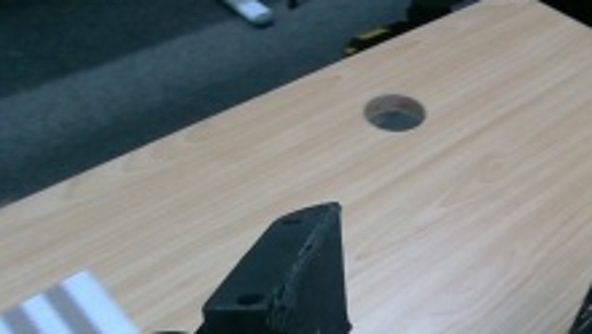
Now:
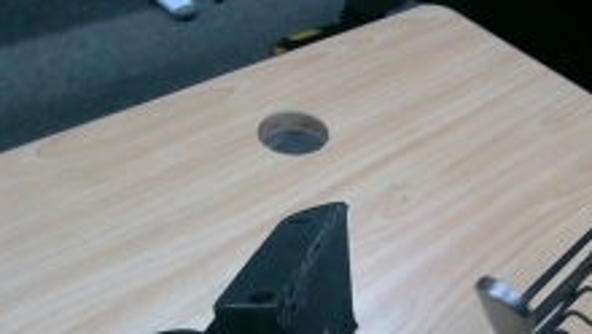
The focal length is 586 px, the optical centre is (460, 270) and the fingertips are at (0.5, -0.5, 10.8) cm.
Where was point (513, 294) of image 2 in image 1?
out of view
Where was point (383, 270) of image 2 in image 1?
[483, 227]
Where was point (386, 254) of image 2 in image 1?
[485, 213]
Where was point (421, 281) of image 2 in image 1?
[517, 236]
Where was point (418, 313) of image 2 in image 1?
[517, 263]
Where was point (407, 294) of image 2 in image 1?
[506, 247]
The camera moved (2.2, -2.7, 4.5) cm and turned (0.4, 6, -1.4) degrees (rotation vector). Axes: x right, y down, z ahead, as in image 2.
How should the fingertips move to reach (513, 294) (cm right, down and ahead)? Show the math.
Match in image 1: out of view, so can't triangulate
Depth by eye ≈ 11.8 cm
Right of the camera = (x - centre x) * depth / focal length = (513 - 460) * 11.8 / 586 = 1.1 cm
Down from the camera = (y - centre y) * depth / focal length = (294 - 270) * 11.8 / 586 = 0.5 cm
Offset = (right, down, depth) - fingertips = (1.1, 0.5, 11.8) - (0.5, -0.5, 10.8) = (0.6, 1.0, 1.0) cm
Between the fingers? maybe
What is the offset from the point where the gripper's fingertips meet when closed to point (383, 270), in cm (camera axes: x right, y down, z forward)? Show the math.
Match in image 1: (483, 227)
Lens distortion: small
With the camera's turn undone = (483, 227) rotated by (-0.4, -6, 1.4) degrees = (423, 231)
Parallax in x = 423 - 383 = 40 px
Pixels from centre = 423 - 460 = -37 px
Depth = (focal length * move right - pixels from centre * move ahead) / parallax = (586 * 2.2 - (-37) * 4.5) / 40 = (1289.2 - (-166.5)) / 40 = 1455.7 / 40 = 36.4 cm
Right of the camera = (x - centre x) * depth / focal length = (383 - 460) * 36.4 / 586 = -4.8 cm
Down from the camera = (y - centre y) * depth / focal length = (270 - 270) * 36.4 / 586 = 0.0 cm
Offset = (right, down, depth) - fingertips = (-4.8, 0.0, 36.4) - (0.5, -0.5, 10.8) = (-5.3, 0.5, 25.6) cm
Between the fingers? no
